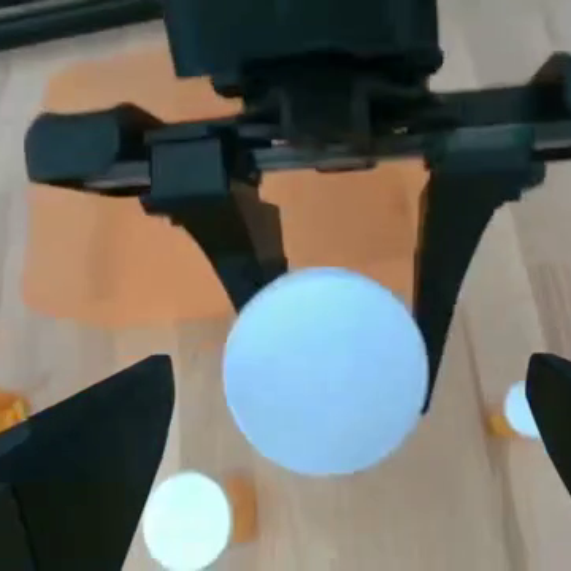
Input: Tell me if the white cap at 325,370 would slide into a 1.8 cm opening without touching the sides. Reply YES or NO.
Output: NO.
